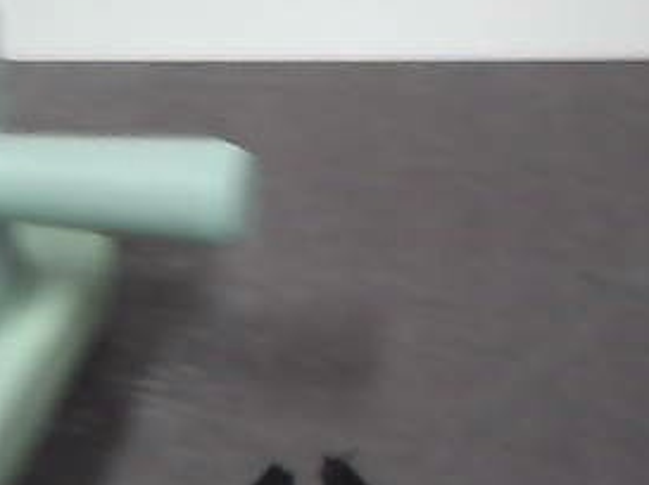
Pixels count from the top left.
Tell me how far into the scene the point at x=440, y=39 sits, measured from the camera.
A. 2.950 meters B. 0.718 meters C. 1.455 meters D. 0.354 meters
B
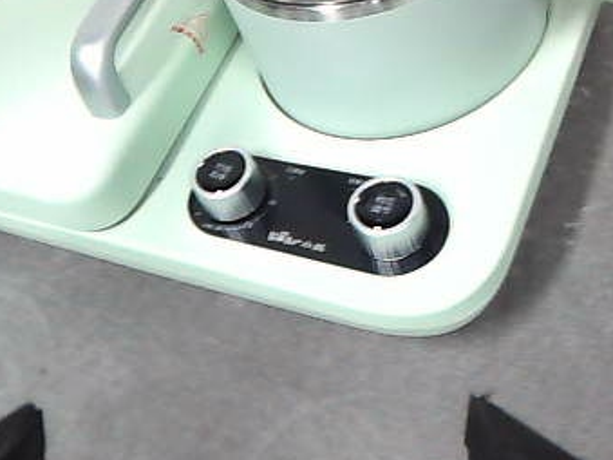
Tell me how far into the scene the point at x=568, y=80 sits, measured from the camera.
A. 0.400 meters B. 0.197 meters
A
